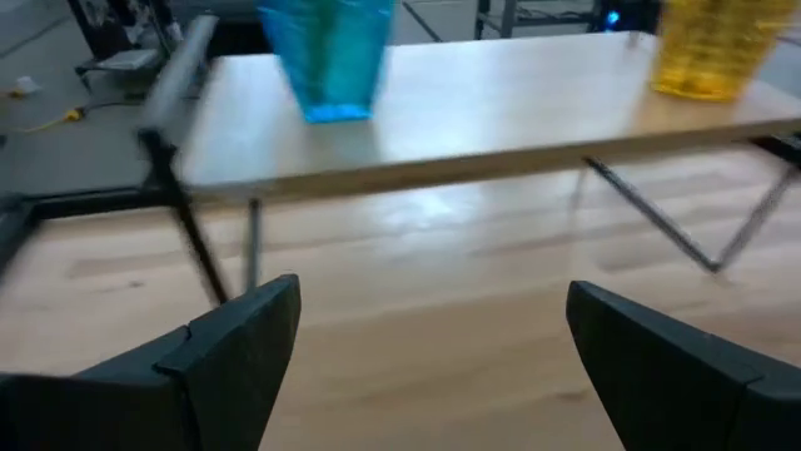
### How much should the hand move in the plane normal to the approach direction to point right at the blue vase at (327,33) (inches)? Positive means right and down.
(-2.0, -3.1)

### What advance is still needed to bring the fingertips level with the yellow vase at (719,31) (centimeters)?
18.1

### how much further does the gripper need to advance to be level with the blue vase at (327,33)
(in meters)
0.136

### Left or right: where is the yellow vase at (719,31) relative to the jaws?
right

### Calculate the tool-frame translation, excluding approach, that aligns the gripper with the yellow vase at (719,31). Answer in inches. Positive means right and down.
(7.3, -3.4)

